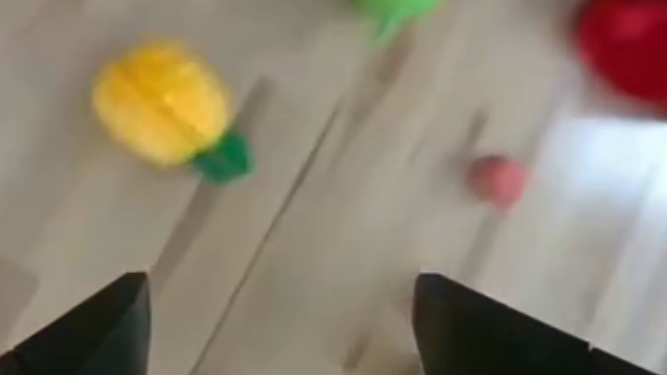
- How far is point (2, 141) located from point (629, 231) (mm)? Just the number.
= 387
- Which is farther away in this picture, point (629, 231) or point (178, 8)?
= point (629, 231)
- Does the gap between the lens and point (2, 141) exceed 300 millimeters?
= Nope.
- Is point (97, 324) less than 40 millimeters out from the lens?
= Nope.
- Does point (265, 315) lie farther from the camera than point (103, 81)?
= Yep.
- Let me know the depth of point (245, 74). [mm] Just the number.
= 291
